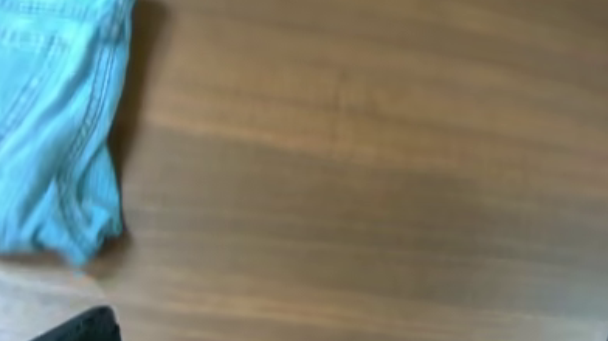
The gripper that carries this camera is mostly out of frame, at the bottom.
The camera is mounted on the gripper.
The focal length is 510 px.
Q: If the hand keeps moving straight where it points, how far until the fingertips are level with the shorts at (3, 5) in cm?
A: 33.7
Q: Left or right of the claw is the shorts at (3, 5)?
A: left
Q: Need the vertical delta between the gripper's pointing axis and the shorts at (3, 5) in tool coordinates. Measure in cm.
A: up by 0.5
